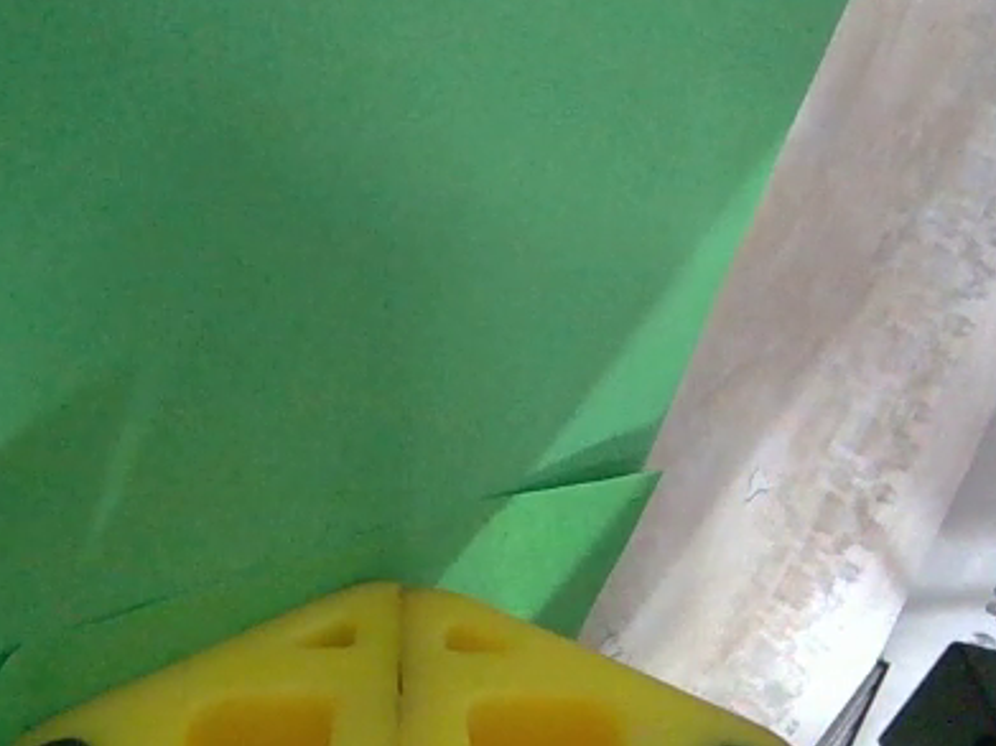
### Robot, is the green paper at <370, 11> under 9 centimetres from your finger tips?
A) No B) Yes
B

